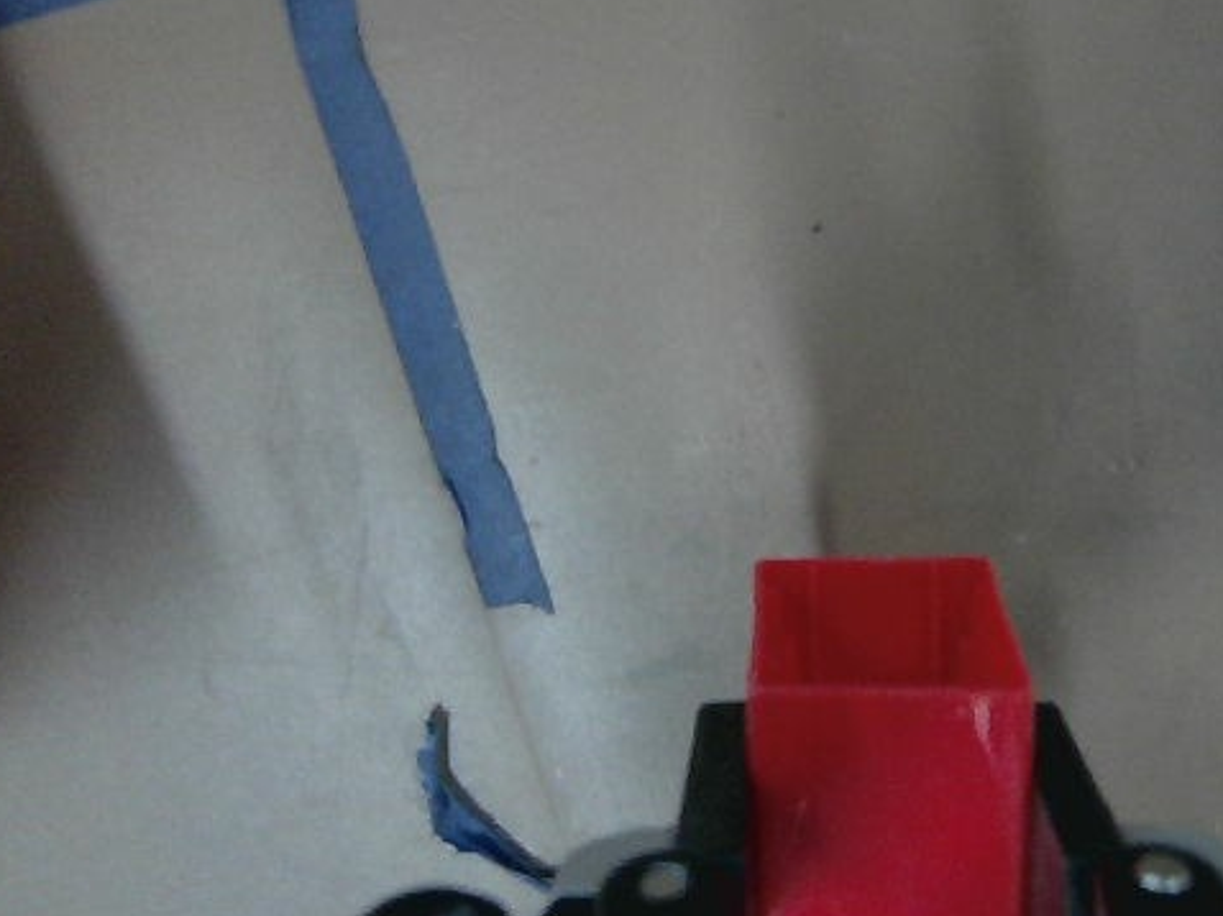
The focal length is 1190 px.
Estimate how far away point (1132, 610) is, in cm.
18.1
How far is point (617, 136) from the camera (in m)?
0.163
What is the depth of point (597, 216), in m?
0.166
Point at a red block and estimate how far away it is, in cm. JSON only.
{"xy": [891, 707], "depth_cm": 12.8}
